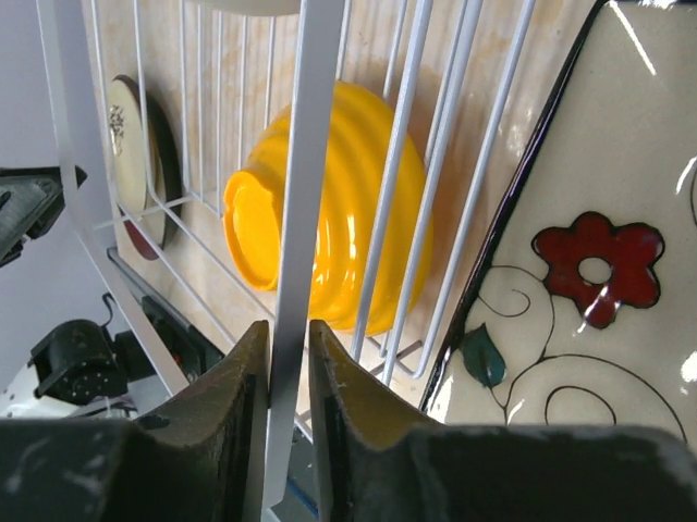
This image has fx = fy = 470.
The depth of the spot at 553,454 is 3.4cm.
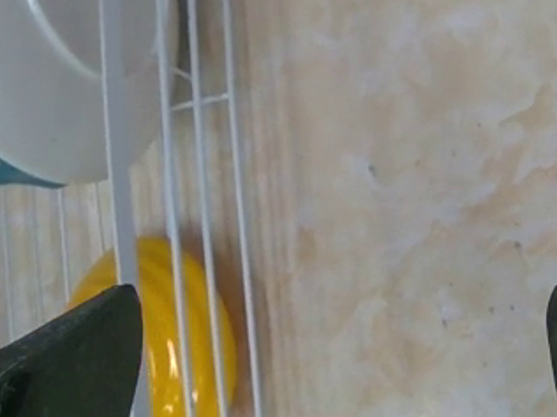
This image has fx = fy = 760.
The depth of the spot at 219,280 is 44.7cm.
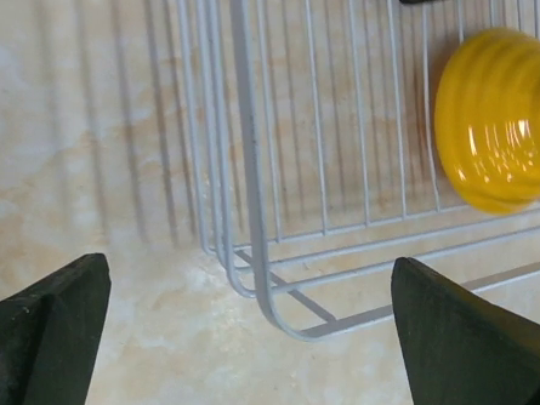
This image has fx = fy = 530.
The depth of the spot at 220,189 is 29.3cm.
